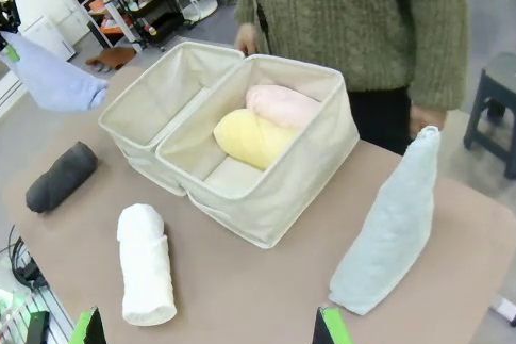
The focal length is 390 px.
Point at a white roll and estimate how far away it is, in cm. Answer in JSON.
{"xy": [149, 306], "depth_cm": 56.1}
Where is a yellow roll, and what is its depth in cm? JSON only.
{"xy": [248, 137], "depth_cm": 67.2}
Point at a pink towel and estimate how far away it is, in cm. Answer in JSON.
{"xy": [286, 108], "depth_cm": 65.9}
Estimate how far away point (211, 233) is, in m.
0.68
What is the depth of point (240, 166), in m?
0.73
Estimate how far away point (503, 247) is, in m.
0.44
